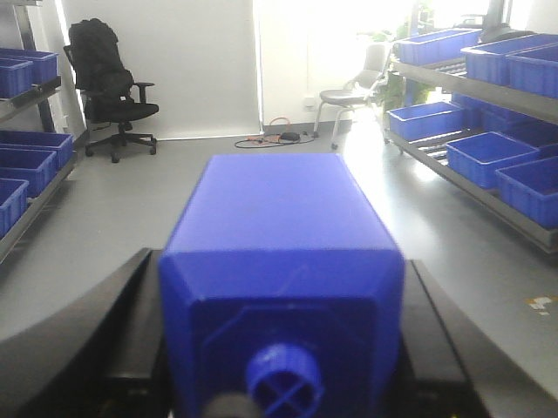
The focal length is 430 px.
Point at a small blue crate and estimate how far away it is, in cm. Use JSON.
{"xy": [431, 119], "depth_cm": 289.7}
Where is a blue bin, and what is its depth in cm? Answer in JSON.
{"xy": [282, 295], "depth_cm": 6.7}
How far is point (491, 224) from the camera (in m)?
2.233
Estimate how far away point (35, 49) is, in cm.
294.2
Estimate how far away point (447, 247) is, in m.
2.056
